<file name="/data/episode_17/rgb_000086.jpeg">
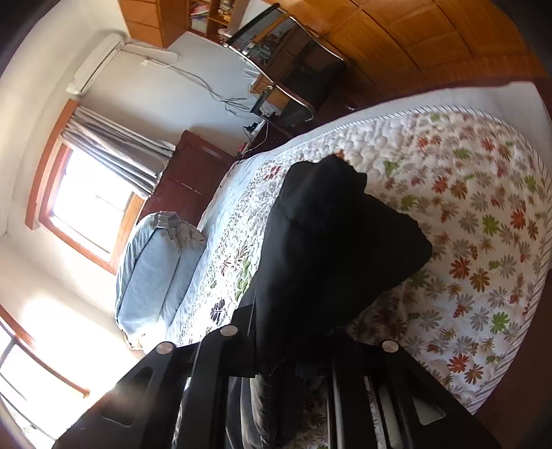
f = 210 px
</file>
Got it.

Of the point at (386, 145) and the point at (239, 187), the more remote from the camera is the point at (239, 187).
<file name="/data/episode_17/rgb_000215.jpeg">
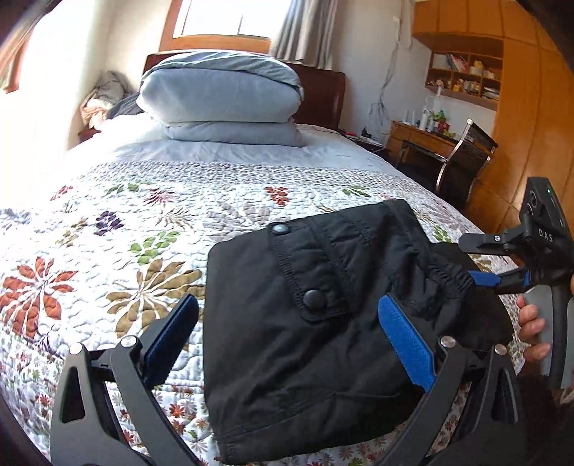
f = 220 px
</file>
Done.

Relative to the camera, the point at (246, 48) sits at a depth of 54 inches.
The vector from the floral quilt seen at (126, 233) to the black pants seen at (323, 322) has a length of 14 inches.
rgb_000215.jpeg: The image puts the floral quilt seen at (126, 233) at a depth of 12 inches.
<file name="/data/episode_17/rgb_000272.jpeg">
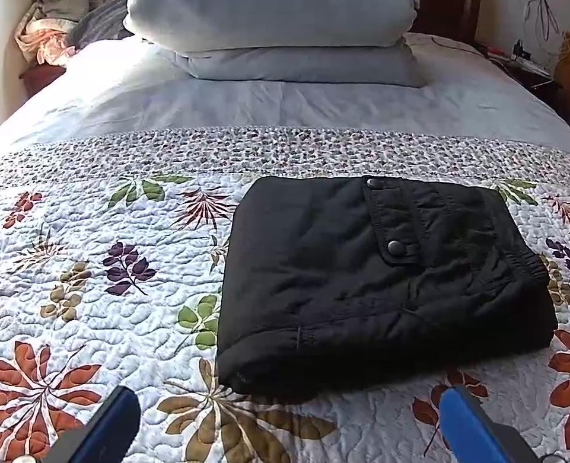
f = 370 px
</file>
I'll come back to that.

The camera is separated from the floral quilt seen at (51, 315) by 14 inches.
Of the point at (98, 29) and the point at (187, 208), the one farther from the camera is the point at (98, 29).
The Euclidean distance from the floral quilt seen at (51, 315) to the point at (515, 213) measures 26 inches.
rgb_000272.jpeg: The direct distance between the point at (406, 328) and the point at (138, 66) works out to 43 inches.
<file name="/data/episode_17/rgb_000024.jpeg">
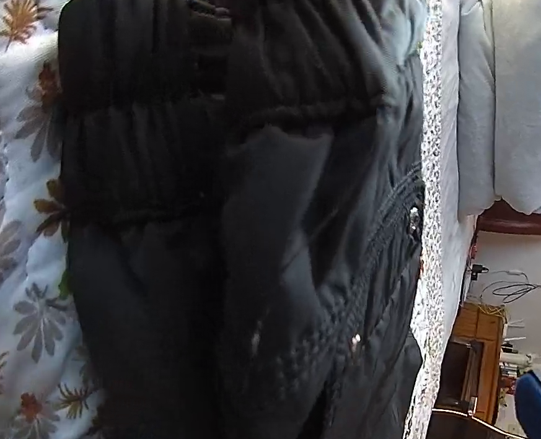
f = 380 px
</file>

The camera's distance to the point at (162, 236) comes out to 3 inches.
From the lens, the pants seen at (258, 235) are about 2 inches away.
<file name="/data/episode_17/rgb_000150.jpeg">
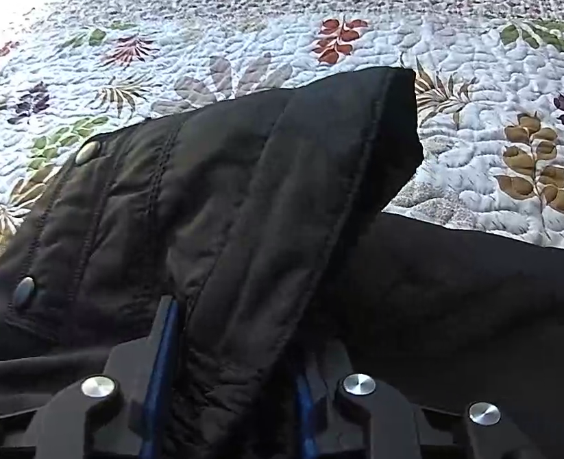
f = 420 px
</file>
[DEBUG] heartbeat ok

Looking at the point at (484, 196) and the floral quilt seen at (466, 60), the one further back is the floral quilt seen at (466, 60).
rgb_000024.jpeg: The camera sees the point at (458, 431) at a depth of 57 inches.
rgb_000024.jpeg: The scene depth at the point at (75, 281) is 3 inches.
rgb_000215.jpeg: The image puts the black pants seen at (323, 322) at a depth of 6 inches.
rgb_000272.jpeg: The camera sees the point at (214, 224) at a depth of 19 inches.
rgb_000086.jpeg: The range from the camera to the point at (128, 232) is 73 inches.
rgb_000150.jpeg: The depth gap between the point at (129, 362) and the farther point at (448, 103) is 9 inches.
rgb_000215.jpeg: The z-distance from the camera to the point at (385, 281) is 7 inches.
